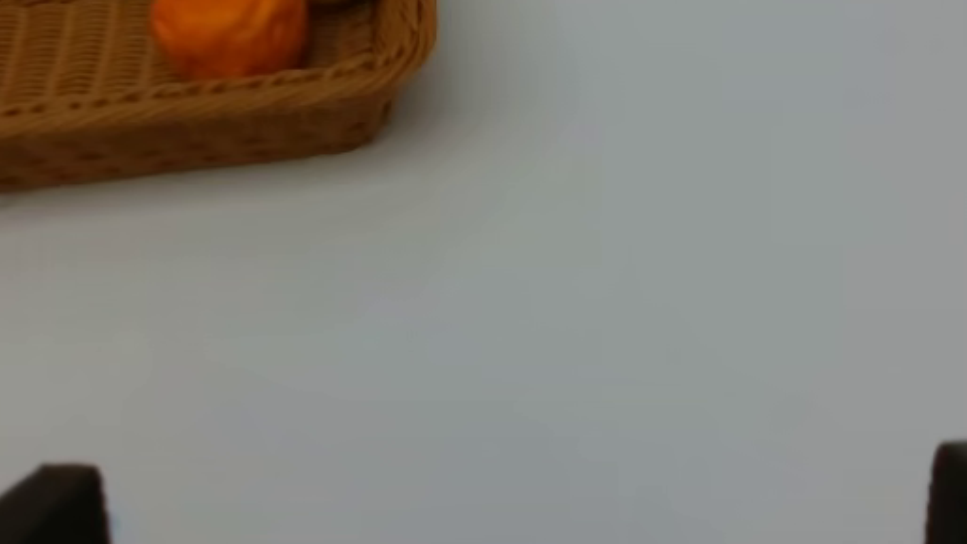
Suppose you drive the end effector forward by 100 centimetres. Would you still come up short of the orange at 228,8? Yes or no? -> no
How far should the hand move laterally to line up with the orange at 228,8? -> left: 11.9 centimetres
